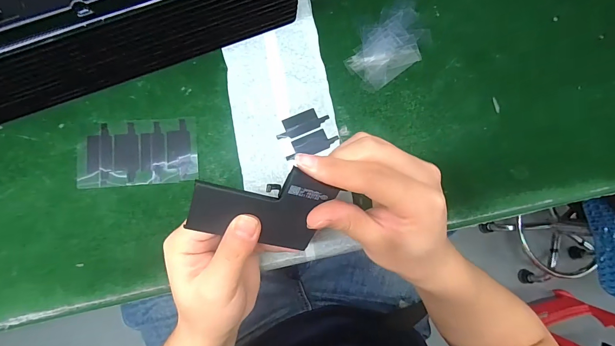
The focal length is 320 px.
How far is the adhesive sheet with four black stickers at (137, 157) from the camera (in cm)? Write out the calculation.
Edge pixels: (77, 157), (196, 148)
True span: about 10.0 cm
Span in the image = sqrt((196 - 77)^2 + (157 - 148)^2) = 119 px
Depth = focal length * true span / span in the image = 320 * 10.0 / 119 = 26.9 cm
